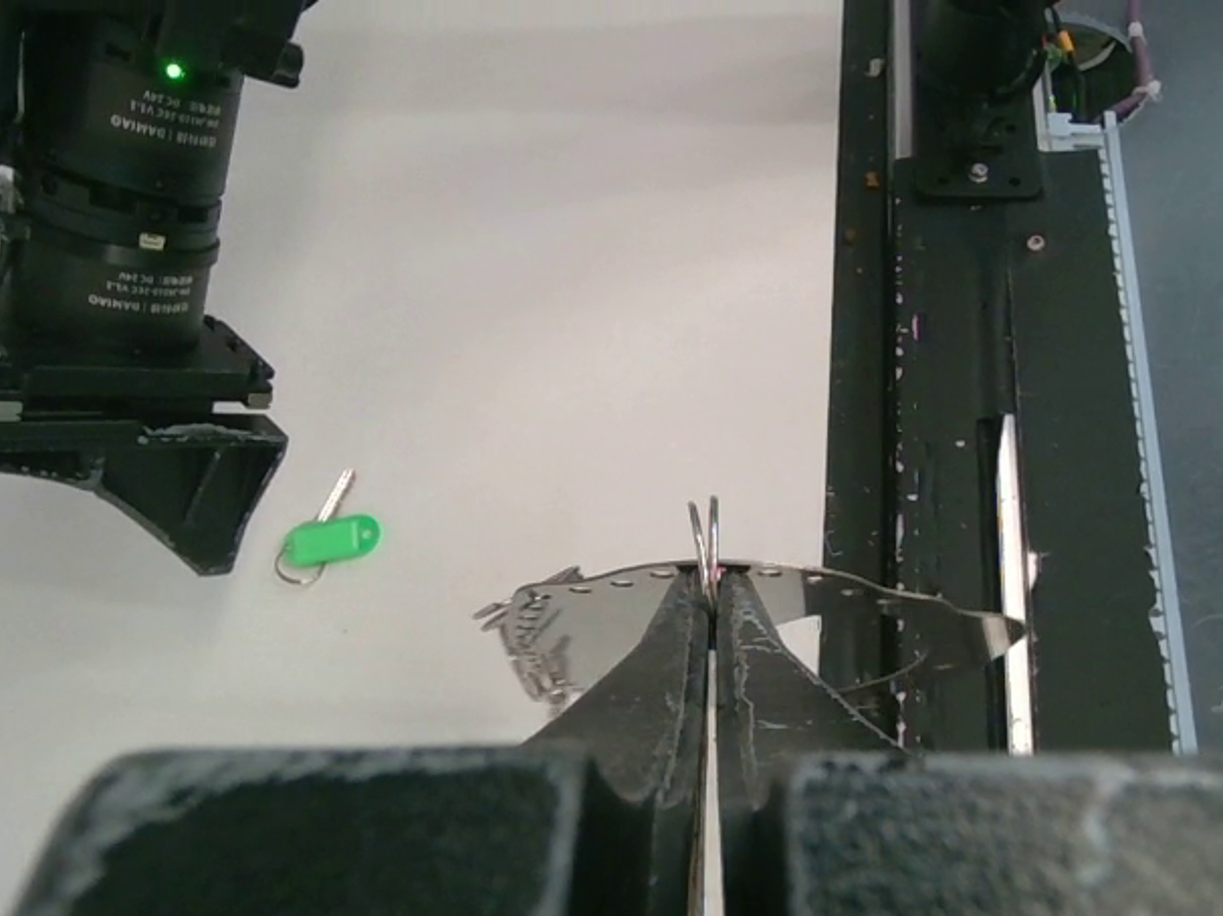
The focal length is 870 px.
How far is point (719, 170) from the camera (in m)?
0.522
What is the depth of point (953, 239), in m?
0.485
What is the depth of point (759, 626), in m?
0.118
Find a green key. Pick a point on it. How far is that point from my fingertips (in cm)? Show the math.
Where the fingertips would meet: pixel (714, 591), depth ≈ 14.9 cm
Green key: pixel (323, 543), depth ≈ 43.3 cm
Ahead = object depth - fingertip depth = 43.3 - 14.9 = 28.4 cm
Right of the fingertips ≈ -19.9 cm
Down from the fingertips ≈ 1.0 cm
Straight-line distance = sqrt(ahead^2 + right^2 + down^2) = sqrt(28.4^2 + (-19.9)^2 + 1.0^2) = 34.7 cm
